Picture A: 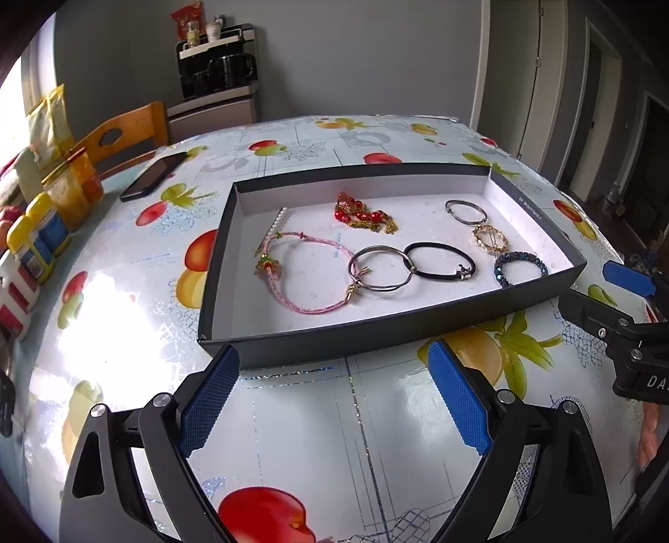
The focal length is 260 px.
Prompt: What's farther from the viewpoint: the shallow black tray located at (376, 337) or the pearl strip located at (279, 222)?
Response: The pearl strip.

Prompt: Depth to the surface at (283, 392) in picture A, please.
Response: 5.4 in.

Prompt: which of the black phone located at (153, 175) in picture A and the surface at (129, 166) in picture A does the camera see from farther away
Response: The surface at (129, 166) in picture A.

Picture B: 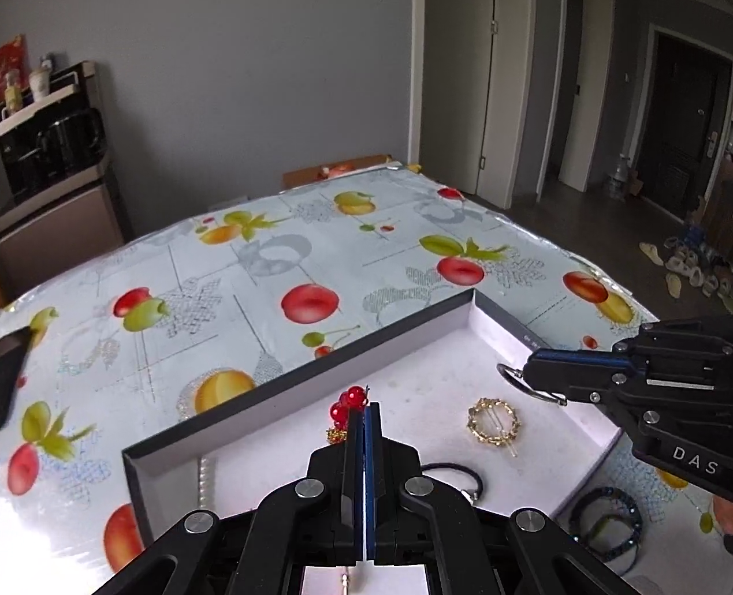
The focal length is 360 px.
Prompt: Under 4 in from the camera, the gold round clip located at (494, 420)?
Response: Nope.

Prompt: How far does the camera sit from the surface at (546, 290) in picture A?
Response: 5.9 in.

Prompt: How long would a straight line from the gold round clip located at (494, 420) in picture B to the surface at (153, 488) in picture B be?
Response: 9.6 in.

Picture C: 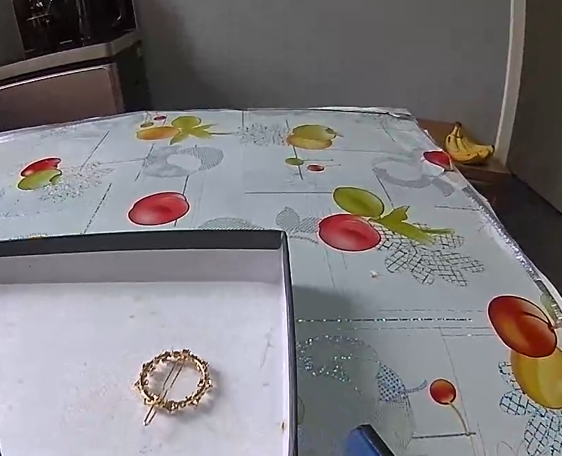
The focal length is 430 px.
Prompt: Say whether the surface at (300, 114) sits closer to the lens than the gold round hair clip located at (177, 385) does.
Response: Nope.

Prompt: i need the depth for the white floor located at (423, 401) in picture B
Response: 9.7 in.

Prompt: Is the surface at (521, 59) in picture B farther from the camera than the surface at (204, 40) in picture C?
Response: Yep.

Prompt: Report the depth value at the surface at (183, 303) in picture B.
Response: 13.4 in.

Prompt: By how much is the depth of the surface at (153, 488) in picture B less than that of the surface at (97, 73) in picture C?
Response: 32.0 in.

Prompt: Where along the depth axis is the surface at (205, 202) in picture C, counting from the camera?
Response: 15.0 in.

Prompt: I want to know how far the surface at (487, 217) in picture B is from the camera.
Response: 19.2 in.

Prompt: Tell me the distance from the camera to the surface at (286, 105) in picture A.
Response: 43.9 in.

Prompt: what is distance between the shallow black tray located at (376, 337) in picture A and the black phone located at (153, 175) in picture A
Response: 18.1 in.

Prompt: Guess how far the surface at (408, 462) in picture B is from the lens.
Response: 3.6 in.

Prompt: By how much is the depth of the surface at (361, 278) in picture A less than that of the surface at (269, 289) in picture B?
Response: 6.6 in.

